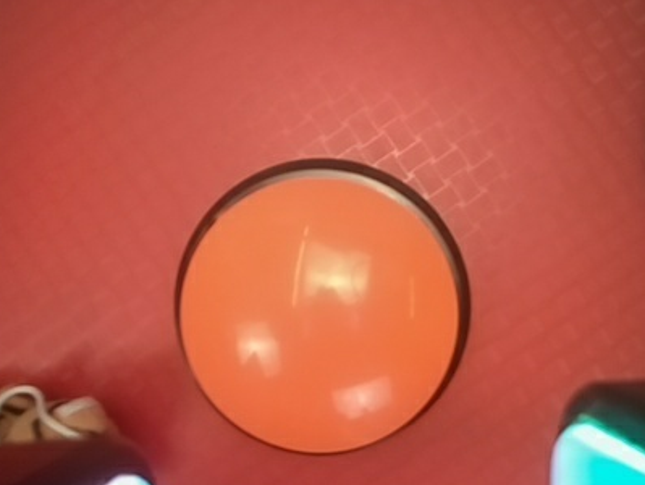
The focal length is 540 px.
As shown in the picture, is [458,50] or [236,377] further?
[458,50]

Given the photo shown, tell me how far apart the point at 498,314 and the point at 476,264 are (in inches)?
0.69

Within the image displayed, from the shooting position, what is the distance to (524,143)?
166 mm

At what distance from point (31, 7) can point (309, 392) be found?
0.154 metres

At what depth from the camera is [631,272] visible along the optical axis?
0.163m

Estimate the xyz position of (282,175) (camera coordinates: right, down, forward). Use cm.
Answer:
(-1.1, -1.8, 14.4)

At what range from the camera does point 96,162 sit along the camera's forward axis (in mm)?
175

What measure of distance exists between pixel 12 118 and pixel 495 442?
0.189 m

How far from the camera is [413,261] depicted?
0.454 feet

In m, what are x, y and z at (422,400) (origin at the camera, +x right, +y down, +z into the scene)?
(0.026, 0.041, 0.135)

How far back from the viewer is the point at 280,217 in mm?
140

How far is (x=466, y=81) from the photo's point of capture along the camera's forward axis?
0.552 feet

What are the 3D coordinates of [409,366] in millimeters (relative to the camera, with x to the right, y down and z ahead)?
(22, 32, 136)

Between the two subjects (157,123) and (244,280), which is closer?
(244,280)

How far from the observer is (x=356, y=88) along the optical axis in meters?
0.170

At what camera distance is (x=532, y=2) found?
16.8 centimetres

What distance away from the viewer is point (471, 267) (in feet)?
0.544

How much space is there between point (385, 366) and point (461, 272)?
3.5 cm

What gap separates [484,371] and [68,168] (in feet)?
0.486

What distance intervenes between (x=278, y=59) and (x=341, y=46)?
20 millimetres
